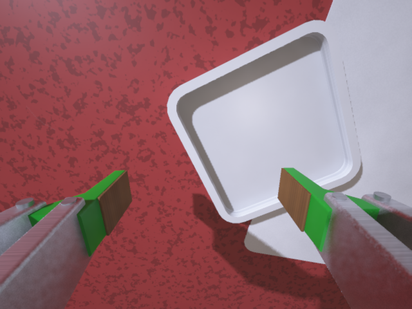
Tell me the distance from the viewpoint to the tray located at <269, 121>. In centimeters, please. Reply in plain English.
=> The tray located at <269, 121> sits about 11.7 cm away.
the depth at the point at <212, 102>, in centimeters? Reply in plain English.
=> The point at <212, 102> sits about 11.3 cm away.
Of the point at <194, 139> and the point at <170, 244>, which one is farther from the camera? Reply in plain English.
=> That's the point at <170, 244>.
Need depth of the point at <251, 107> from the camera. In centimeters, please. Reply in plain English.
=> Depth: 11.4 cm.
